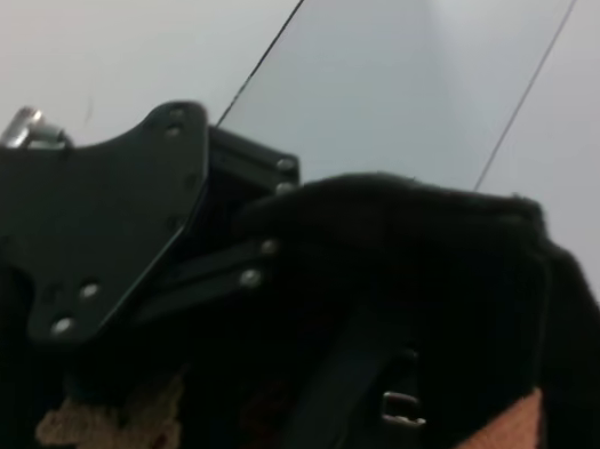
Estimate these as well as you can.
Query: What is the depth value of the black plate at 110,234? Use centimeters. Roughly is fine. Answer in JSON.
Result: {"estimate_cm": 14}
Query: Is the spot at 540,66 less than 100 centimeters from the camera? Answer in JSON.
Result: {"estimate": true}
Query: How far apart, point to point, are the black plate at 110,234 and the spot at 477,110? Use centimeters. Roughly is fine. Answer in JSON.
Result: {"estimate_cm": 67}
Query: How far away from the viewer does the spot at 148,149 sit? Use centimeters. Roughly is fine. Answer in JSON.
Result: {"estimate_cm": 15}
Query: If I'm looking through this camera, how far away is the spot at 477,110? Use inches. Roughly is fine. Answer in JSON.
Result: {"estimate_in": 30}
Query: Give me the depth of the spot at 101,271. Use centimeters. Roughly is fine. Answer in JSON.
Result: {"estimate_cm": 13}
